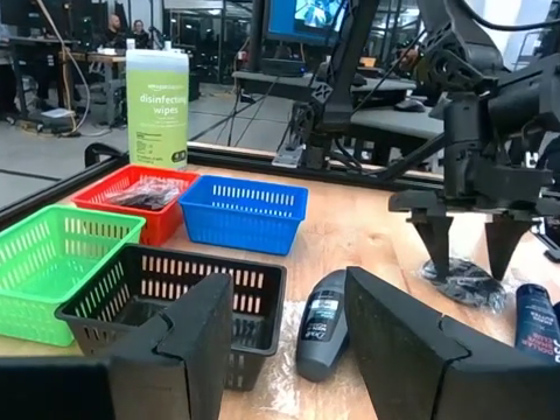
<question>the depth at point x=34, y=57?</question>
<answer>That's 355.3 cm.</answer>
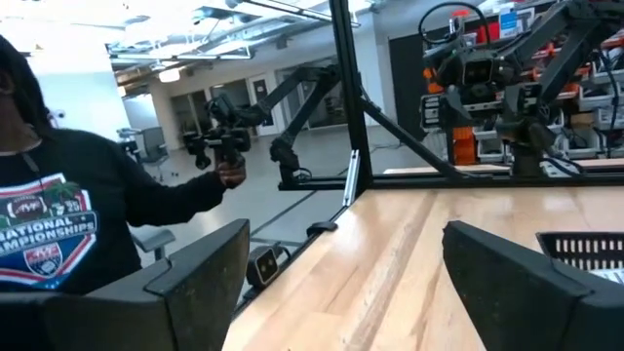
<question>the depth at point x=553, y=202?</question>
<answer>That's 56.8 cm.</answer>
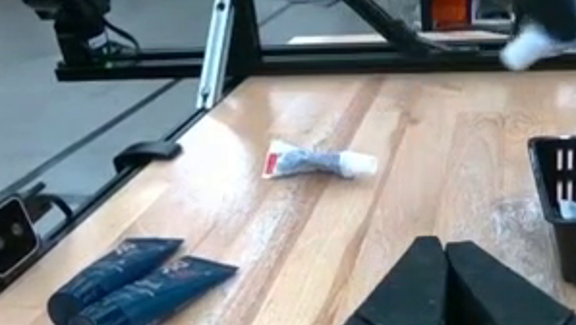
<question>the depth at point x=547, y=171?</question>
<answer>That's 41.1 cm.</answer>
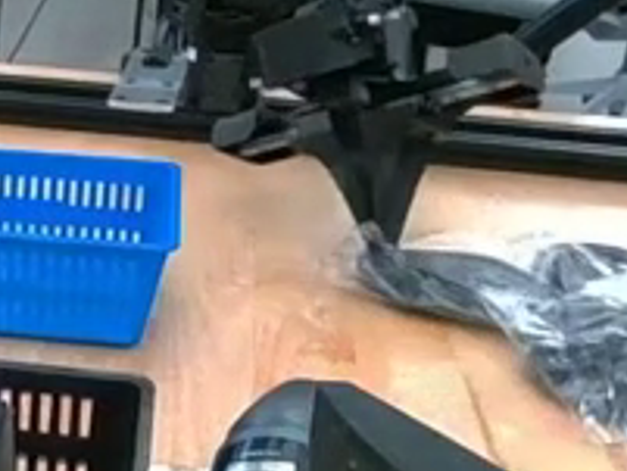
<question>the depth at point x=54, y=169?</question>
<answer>That's 53.6 cm.</answer>
